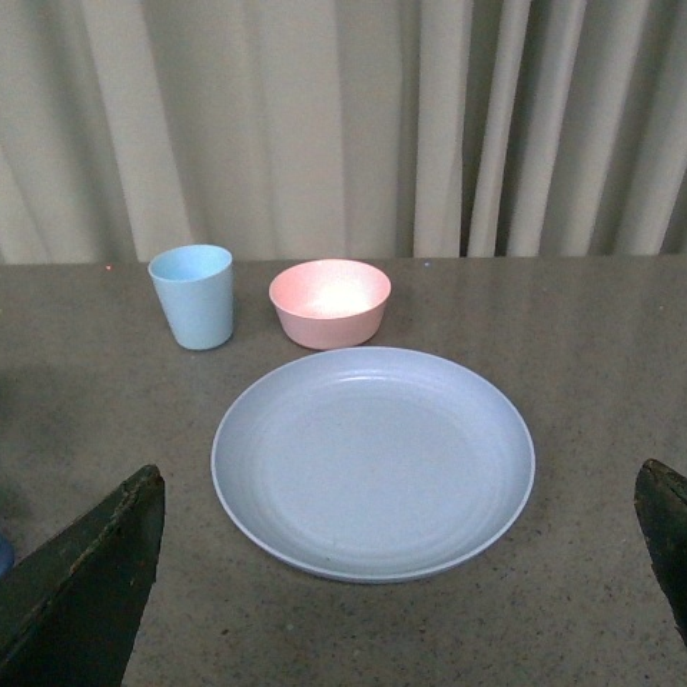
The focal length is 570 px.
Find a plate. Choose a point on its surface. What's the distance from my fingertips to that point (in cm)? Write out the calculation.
Where the fingertips would meet: pixel (395, 478), depth ≈ 10.0 cm
Plate: pixel (372, 461), depth ≈ 41.9 cm
Ahead = object depth − fingertip depth = 41.9 − 10.0 = 31.9 cm
Right of the fingertips ≈ 0.8 cm
Down from the fingertips ≈ 5.9 cm
Total distance = √(ahead² + right² + down²) = √(31.9² + 0.8² + 5.9²) = 32.5 cm
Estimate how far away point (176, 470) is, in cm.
42.4
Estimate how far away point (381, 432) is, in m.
0.44
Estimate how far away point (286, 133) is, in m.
0.63
